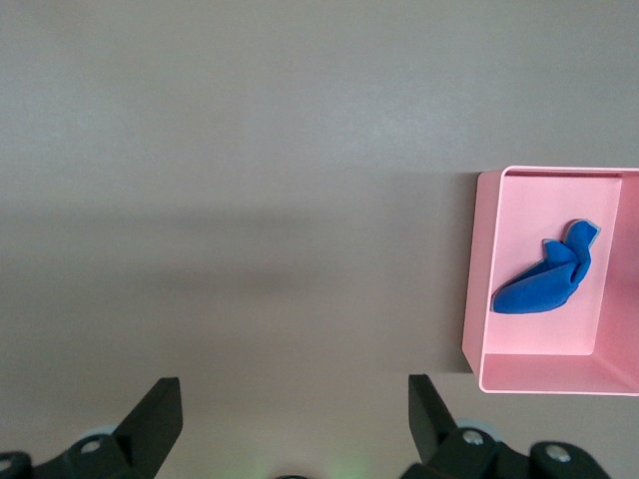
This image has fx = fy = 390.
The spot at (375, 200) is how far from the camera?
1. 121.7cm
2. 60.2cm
2

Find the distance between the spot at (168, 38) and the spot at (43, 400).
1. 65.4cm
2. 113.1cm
1

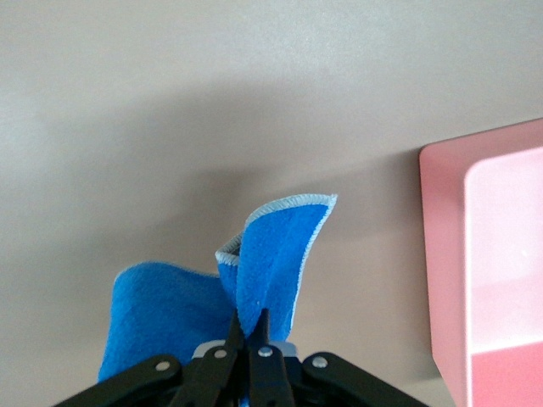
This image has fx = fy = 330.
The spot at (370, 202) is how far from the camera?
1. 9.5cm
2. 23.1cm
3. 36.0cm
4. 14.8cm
3

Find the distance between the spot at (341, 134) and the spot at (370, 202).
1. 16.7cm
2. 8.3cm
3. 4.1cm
2

